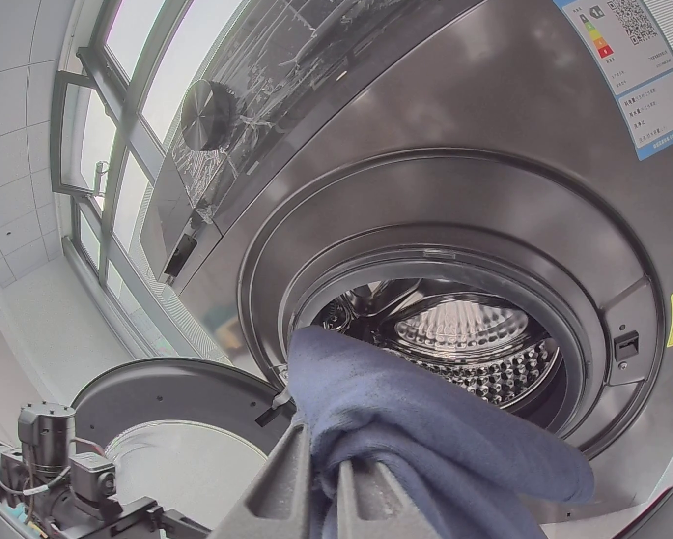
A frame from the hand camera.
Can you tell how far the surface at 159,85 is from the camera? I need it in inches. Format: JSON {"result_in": 41.7}
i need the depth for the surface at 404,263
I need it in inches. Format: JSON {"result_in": 7.1}
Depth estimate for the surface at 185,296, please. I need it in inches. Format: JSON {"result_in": 13.6}
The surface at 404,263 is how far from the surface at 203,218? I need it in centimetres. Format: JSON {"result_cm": 19.5}
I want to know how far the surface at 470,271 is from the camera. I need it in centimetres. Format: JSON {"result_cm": 16.3}
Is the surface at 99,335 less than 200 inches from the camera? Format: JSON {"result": true}
